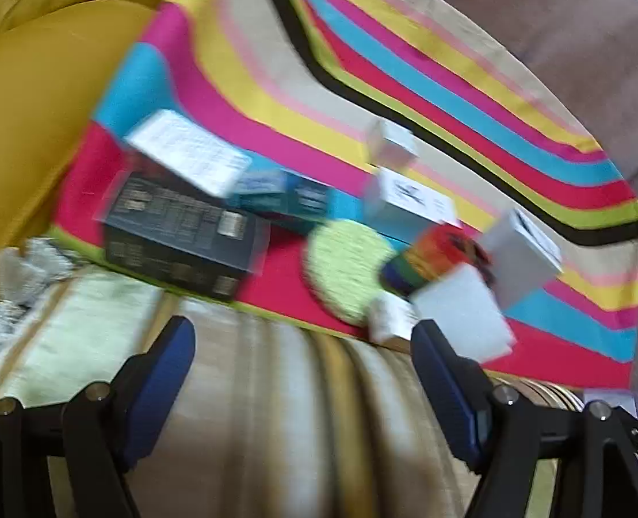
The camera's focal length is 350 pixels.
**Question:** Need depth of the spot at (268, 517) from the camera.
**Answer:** 91 millimetres

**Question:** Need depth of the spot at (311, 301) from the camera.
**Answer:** 227 millimetres

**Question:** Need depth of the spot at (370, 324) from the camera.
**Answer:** 231 millimetres

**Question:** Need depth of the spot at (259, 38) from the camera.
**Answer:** 300 millimetres

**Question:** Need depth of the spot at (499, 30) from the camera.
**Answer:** 531 millimetres

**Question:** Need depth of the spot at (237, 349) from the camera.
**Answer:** 152 millimetres

